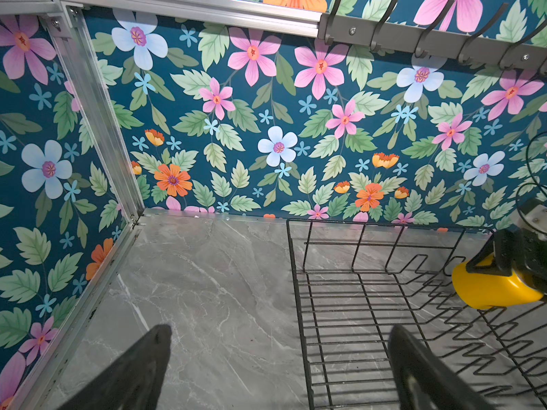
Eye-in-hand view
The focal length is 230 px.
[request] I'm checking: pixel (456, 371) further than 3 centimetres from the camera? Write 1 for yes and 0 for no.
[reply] 1
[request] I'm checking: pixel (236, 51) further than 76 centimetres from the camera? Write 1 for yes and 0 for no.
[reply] 0
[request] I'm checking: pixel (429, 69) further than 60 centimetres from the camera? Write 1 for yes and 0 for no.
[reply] 0
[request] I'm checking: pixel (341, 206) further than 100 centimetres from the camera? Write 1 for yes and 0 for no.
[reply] 0
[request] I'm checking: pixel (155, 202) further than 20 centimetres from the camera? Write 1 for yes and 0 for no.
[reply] 1
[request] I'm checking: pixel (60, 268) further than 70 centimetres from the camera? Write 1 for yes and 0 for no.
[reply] 0
